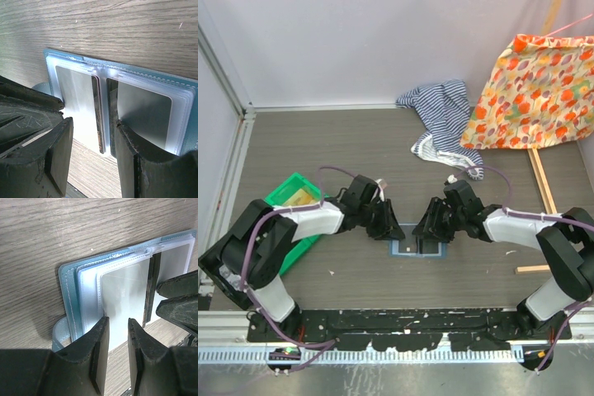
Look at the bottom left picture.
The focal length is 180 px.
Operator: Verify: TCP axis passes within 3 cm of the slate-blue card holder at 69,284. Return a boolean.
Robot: False
